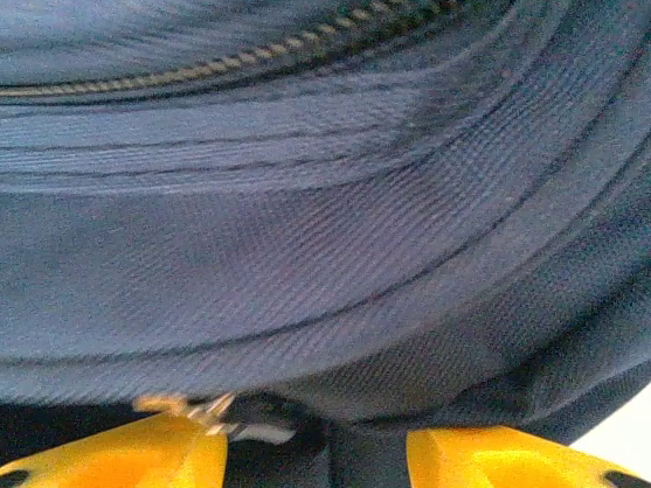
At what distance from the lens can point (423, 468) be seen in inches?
3.16

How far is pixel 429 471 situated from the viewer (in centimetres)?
7.7

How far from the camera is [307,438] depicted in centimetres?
9.2

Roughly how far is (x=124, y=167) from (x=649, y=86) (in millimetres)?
69

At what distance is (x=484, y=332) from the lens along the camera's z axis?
0.233ft

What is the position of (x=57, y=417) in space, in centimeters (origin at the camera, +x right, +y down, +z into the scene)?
(-4.9, 3.2, 8.2)

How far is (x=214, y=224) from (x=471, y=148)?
0.035 m

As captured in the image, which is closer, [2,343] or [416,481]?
[2,343]

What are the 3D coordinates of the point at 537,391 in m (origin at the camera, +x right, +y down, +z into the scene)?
(0.034, 0.024, 0.073)

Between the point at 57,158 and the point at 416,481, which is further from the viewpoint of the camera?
the point at 416,481

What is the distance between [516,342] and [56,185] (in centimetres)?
7.3

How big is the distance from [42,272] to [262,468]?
0.185 ft

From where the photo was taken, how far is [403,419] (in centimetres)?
7.7

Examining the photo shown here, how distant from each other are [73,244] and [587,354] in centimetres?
7.8

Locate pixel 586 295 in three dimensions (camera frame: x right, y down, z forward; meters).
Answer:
(0.041, 0.008, 0.071)

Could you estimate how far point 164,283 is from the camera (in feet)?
0.197

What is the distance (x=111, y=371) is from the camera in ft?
0.188

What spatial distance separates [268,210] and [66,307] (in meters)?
0.030

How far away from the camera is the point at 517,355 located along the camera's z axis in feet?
0.245

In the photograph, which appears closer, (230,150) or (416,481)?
(230,150)

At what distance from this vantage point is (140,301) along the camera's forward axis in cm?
5.9
